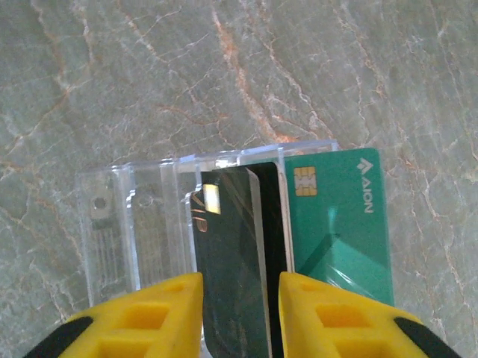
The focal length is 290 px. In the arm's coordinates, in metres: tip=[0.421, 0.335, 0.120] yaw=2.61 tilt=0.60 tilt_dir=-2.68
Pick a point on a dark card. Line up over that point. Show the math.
Dark card: pixel (232, 254)
Spot straight below the gripper: (240, 283)
Error right in the image: about -0.001 m
Error up in the image: about 0.008 m
Image right, in the arm's axes = (cos(yaw), sin(yaw)) = (cos(2.61), sin(2.61)) = (-0.862, 0.507)
Image up, in the arm's axes = (-sin(yaw), cos(yaw)) = (-0.507, -0.862)
Move = error right * image right + error up * image up = -0.001 * (-0.862, 0.507) + 0.008 * (-0.507, -0.862) = (-0.003, -0.007) m
New position = tip + move = (0.421, 0.335) + (-0.003, -0.007) = (0.418, 0.328) m
Distance to move = sqrt((-0.003)^2 + (-0.007)^2) = 0.008 m
Lined up already (within 0.02 m)? 0.008 < 0.02, so yes
